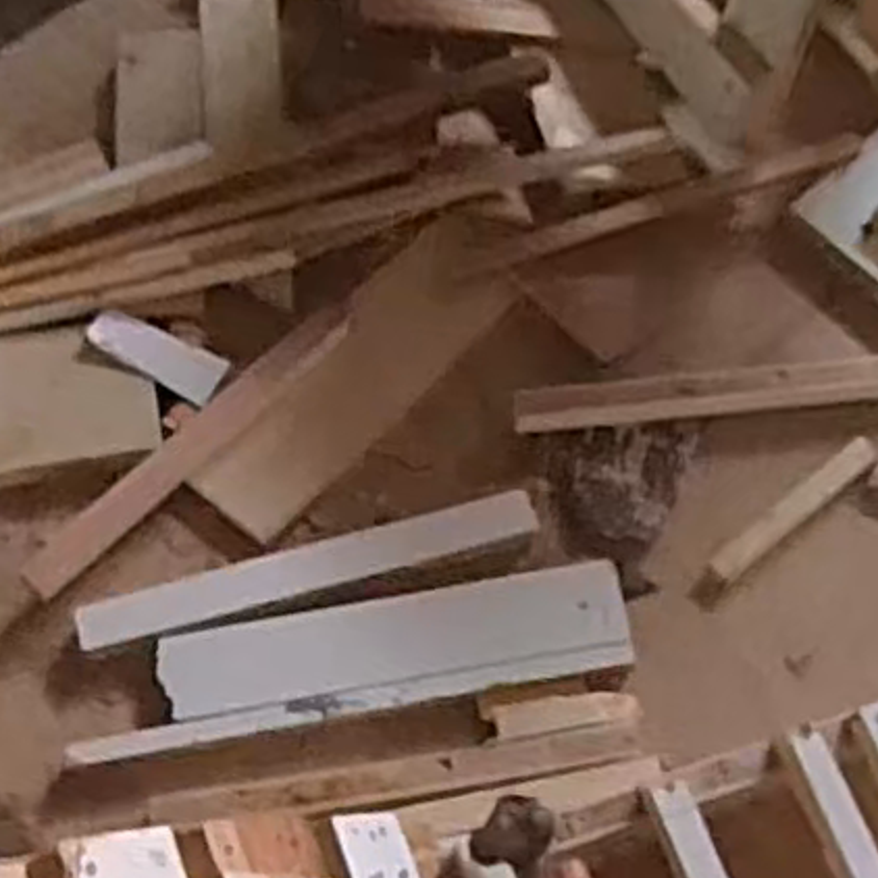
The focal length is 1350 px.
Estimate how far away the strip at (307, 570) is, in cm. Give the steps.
Edges: (75, 637), (536, 509)
Physical size ≈ 25.4 cm
Size in the image = √((536 − 75)² + (637 − 509)²) = 478 px
Depth = focal length × physical size ÷ size in the image = 1350 × 25.4 ÷ 478 = 71.7 cm
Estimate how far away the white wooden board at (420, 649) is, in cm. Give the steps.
Edges: (158, 682), (623, 599)
Physical size ≈ 25.2 cm
Size in the image = √((623 − 158)² + (682 − 599)²) = 472 px
Depth = focal length × physical size ÷ size in the image = 1350 × 25.2 ÷ 472 = 72.1 cm
